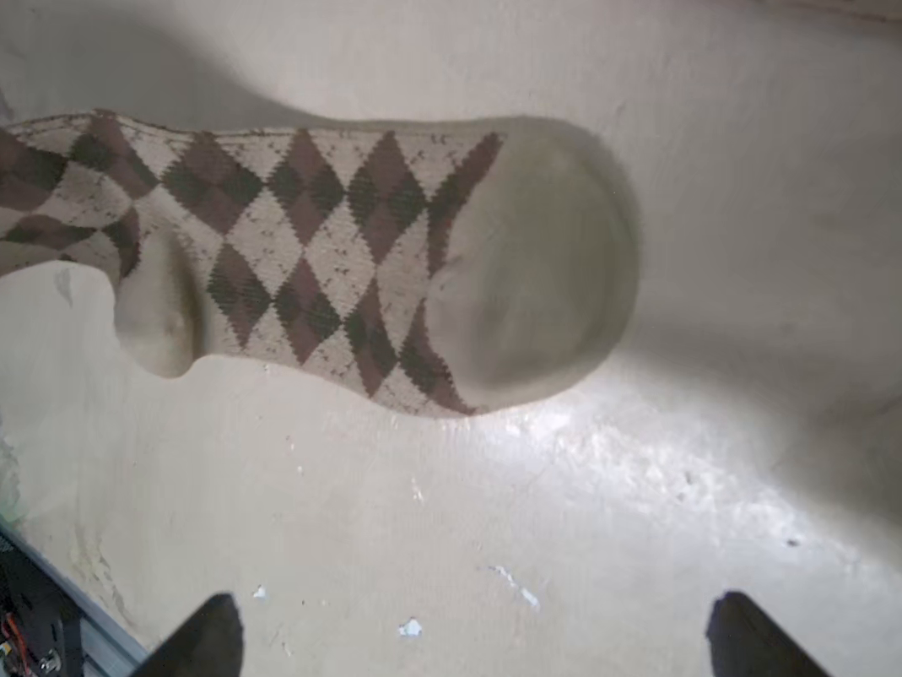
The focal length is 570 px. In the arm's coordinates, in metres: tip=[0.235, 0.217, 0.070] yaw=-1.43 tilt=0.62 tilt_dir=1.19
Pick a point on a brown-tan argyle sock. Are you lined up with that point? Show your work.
Brown-tan argyle sock: at (419, 264)
Going straight down, the gripper lands at: (600, 490)
Gap right in the image ≈ -0.054 m
Gap up in the image ≈ 0.051 m
Image right, in the arm's axes = (cos(yaw), sin(yaw)) = (cos(-1.43), sin(-1.43)) = (0.140, -0.990)
Image up, in the arm's axes = (-sin(yaw), cos(yaw)) = (0.990, 0.140)
Move = gap right × image right + gap up × image up = -0.054 × (0.140, -0.990) + 0.051 × (0.990, 0.140) = (0.043, 0.061) m
Goal = tip + move = (0.235, 0.217) + (0.043, 0.061) = (0.278, 0.278) m
Distance to move = √(0.043² + 0.061²) = 0.075 m
Lined up (within 0.02 m)? 0.075 ≥ 0.02, so no
